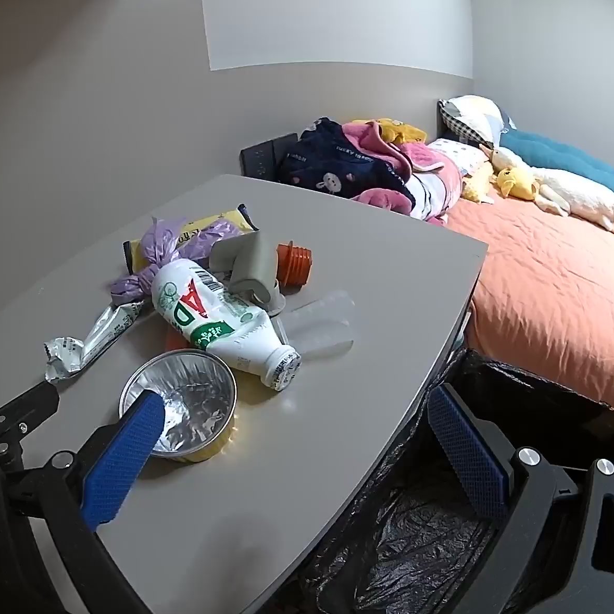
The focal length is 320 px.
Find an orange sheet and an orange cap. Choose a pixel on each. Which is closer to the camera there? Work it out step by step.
Orange sheet: at (570, 305), depth ≈ 62.6 cm
Orange cap: at (292, 258), depth ≈ 28.5 cm
Depths: 28.5 < 62.6
Closer: orange cap
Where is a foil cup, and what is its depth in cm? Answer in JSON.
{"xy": [194, 383], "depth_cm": 21.7}
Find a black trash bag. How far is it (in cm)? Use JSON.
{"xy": [408, 540], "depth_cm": 33.3}
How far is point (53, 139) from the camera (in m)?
0.310
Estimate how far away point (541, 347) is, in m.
0.602
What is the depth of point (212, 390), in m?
0.212
